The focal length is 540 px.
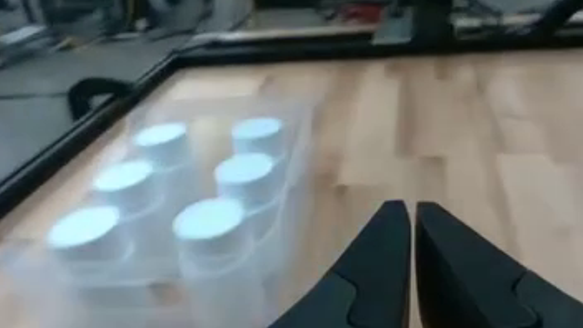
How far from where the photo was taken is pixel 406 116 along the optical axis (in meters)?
0.505

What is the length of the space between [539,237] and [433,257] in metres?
0.282

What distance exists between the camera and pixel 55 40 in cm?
357.4

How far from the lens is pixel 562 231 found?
0.332 meters

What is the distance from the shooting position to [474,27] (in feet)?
2.035

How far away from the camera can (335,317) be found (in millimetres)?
63

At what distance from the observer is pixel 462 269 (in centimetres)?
7.4

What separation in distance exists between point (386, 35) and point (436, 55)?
6.9 cm

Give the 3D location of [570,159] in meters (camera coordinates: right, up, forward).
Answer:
(0.223, 0.003, 0.404)

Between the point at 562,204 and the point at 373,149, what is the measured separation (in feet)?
0.530

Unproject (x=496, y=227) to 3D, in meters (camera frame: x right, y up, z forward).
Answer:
(0.135, -0.042, 0.344)

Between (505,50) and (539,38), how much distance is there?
0.040 meters

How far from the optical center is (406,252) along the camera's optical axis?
8.1cm

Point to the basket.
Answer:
(25, 262)

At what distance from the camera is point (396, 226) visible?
0.092 metres
